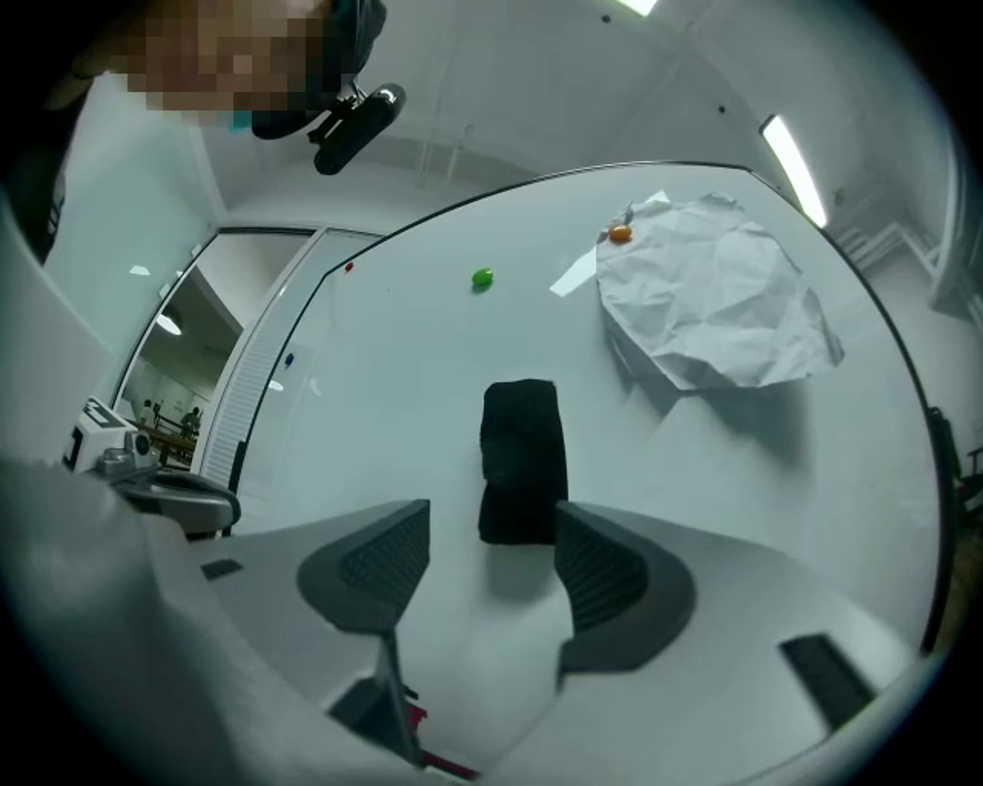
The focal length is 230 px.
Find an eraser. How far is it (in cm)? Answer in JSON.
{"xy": [521, 461], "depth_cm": 13.8}
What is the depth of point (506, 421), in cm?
15.5
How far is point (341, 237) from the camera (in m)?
1.01
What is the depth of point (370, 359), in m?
0.31
